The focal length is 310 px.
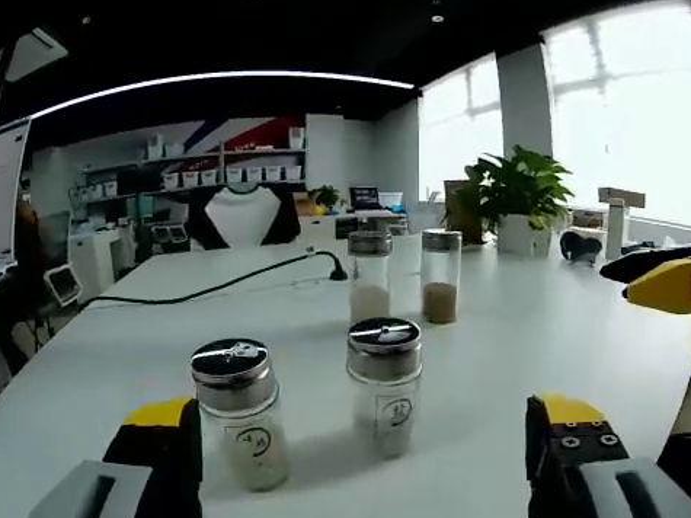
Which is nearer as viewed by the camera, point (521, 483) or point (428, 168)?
point (521, 483)

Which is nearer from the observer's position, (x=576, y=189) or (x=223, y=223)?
(x=223, y=223)

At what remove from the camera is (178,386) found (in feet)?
0.80

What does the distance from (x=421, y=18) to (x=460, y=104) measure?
1219 mm

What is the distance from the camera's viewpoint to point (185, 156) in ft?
14.12

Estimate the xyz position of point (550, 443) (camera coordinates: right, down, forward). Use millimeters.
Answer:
(57, 52, 60)

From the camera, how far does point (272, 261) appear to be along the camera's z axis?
0.84 metres

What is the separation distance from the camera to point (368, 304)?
0.37 metres

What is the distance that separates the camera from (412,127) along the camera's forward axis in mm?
4276

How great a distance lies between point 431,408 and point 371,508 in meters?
0.11

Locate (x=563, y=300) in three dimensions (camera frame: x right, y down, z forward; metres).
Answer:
(0.385, 0.072, 0.438)

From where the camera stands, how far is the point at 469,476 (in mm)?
143

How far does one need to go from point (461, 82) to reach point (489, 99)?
1.901 feet

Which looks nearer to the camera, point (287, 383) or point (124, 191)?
point (287, 383)

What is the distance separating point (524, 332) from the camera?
0.34 meters

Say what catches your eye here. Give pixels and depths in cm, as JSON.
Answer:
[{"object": "seasoning bottle", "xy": [386, 390], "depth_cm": 15.7}]

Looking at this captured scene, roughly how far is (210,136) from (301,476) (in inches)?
213.73

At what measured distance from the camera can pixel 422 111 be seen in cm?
401.6
